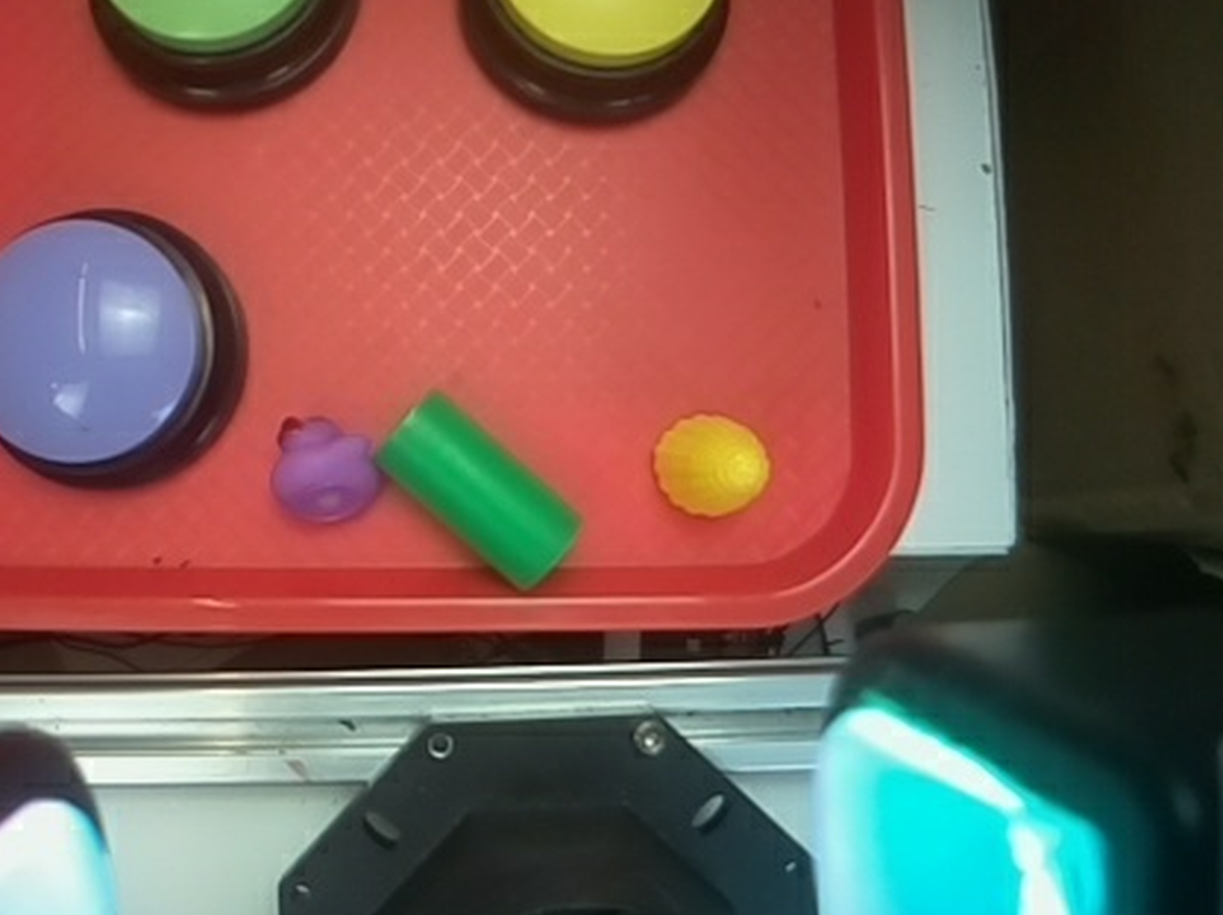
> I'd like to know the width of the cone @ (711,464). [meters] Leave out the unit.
0.034
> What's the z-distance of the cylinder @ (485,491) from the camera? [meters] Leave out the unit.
0.281
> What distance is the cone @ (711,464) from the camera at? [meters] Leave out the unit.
0.291
